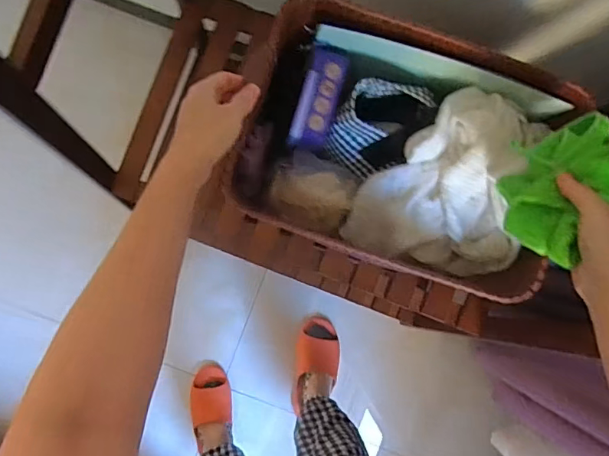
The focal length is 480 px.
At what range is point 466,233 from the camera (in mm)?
632

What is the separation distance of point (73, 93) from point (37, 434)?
40.25 inches

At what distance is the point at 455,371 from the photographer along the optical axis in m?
1.172

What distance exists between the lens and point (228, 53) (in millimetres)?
799

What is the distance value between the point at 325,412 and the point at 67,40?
3.226ft

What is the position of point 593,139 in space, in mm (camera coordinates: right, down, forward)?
(271, -84, 476)

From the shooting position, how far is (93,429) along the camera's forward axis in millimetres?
264

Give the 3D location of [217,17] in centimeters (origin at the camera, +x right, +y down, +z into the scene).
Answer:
(-14.8, -35.4, 78.6)

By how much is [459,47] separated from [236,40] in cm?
39.4

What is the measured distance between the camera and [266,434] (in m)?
1.168

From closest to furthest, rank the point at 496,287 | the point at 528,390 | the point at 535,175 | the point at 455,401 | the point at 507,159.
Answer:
the point at 535,175 < the point at 507,159 < the point at 496,287 < the point at 528,390 < the point at 455,401

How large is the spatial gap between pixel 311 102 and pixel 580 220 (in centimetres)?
31.4

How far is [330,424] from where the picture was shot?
0.919 meters

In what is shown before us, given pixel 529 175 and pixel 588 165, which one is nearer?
pixel 588 165

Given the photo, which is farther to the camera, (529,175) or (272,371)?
(272,371)

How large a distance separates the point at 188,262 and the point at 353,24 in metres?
0.746

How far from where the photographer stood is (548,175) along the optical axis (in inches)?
19.54

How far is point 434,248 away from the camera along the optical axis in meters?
0.640

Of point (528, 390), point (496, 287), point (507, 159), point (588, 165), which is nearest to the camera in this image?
point (588, 165)

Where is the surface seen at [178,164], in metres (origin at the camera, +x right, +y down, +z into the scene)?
(-0.102, -0.051, 0.376)

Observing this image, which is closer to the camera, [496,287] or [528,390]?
[496,287]

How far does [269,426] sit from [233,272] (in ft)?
1.282

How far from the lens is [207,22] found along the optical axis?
2.555 feet
